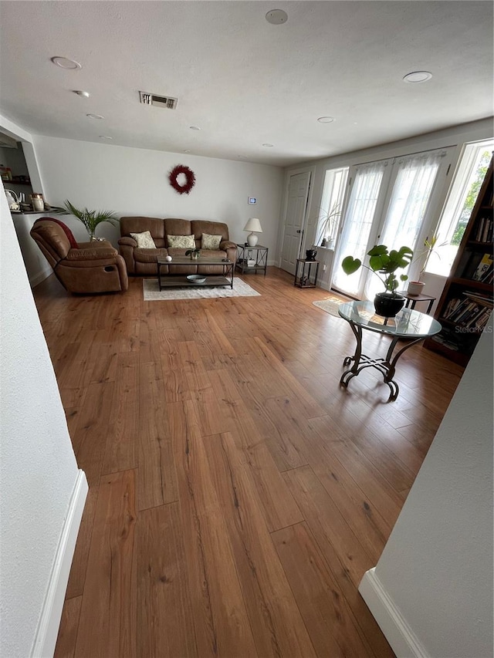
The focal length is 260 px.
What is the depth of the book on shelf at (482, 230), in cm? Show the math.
Endpoints: (484, 217), (484, 243)
Actual size ≈ 24.5 cm
Size in the image = 243 - 217 = 26 px
Depth = focal length * actual size / size in the image = 260 * 24.5 / 26 = 245.0 cm
